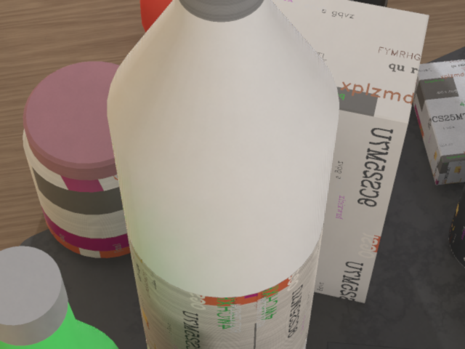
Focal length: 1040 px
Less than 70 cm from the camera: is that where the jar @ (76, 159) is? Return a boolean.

True

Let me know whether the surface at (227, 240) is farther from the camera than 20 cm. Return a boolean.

True

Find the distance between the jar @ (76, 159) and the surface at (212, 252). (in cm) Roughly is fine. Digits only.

16

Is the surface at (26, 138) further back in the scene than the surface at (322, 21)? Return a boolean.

True

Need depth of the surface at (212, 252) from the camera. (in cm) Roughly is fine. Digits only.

40

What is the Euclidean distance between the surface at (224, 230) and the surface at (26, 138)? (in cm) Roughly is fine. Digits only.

22

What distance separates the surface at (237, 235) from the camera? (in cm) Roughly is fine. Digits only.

39

